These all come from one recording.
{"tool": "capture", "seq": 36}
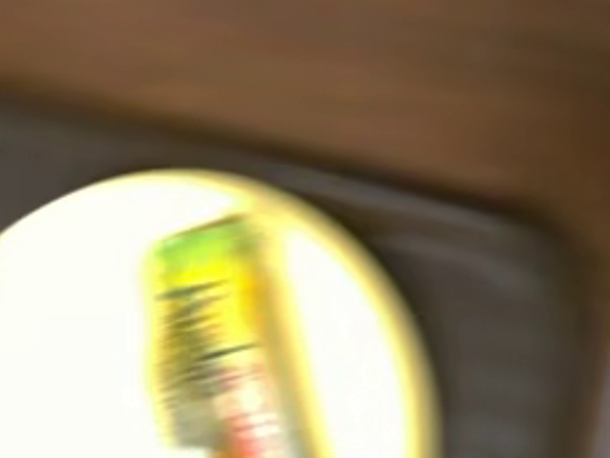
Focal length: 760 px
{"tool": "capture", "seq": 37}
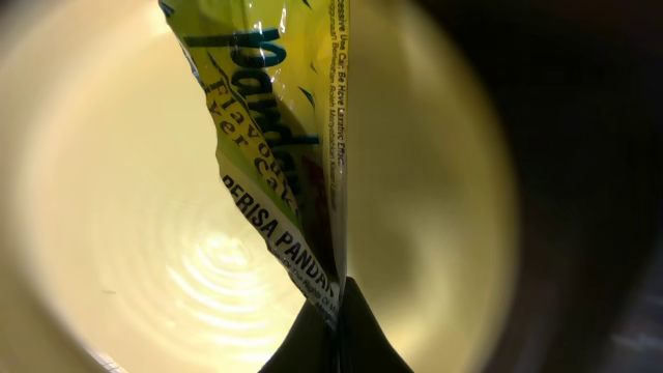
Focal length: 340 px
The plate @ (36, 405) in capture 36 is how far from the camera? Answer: 28.3 centimetres.
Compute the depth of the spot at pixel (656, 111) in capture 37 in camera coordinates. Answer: 12.2 centimetres.
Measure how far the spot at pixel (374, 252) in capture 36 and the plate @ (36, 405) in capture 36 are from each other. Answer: 13.8 centimetres.
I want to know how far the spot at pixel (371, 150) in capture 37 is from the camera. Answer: 12.5 centimetres.
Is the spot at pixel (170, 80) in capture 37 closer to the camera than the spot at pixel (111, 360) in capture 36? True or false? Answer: True.
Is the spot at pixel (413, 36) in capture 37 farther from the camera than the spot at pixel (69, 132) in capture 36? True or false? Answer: False.
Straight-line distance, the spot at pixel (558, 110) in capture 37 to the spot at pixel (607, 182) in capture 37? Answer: 3.4 centimetres.
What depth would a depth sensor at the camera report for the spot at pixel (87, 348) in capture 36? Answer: 28.5 centimetres.
